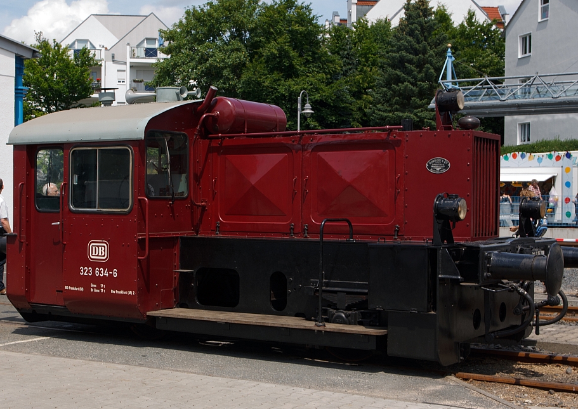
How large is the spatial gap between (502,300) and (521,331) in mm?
599

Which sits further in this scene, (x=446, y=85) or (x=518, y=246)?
(x=446, y=85)

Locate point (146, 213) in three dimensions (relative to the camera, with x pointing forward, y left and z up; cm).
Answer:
(757, 161, -10)

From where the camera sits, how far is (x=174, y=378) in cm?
638

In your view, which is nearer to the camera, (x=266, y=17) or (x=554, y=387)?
(x=554, y=387)

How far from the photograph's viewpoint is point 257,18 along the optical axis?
46.3 meters

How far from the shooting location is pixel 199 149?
8315 mm

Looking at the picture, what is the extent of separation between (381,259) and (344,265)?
59cm

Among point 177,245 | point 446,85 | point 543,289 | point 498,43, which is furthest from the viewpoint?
point 498,43

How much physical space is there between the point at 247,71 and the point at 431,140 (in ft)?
122

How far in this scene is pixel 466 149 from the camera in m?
6.86

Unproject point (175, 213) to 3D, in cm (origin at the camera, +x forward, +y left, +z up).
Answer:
(804, 137, -11)

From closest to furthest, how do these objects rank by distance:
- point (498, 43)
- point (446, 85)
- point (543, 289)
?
1. point (543, 289)
2. point (446, 85)
3. point (498, 43)

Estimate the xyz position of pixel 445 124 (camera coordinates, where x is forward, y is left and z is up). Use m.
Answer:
(7.29, -1.72, 0.88)

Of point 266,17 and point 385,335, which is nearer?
point 385,335

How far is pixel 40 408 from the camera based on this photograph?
5.30 meters

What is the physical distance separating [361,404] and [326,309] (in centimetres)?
182

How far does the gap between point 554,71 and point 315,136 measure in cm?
3743

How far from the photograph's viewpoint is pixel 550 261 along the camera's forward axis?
6.02 m

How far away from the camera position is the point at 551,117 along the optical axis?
131ft

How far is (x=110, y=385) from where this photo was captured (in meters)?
6.09

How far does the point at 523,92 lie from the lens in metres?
26.0

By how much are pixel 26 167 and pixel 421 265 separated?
521cm
